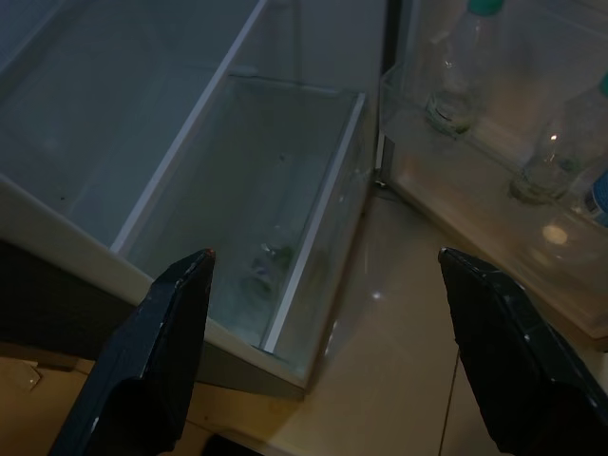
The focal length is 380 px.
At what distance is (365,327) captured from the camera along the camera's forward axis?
2.626ft

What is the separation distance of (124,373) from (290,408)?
77.2 cm

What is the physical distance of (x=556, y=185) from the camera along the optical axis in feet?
1.313

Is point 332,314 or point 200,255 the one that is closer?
point 200,255

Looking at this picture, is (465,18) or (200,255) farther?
(465,18)

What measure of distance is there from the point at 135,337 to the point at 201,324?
25 mm

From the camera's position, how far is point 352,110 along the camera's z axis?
2.094 ft

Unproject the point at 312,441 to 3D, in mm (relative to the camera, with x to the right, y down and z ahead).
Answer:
(16, 413, 733)

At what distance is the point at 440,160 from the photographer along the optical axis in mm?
530

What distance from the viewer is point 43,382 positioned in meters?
0.840

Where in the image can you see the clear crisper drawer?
[286,218]

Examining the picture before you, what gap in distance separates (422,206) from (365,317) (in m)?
0.276

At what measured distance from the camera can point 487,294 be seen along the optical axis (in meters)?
0.082

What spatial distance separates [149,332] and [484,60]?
0.466 meters

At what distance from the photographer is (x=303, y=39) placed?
592 mm

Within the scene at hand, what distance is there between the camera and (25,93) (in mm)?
493

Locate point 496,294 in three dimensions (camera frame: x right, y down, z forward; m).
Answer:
(0.041, 0.014, 0.080)

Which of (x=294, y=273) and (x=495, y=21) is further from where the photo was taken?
(x=294, y=273)
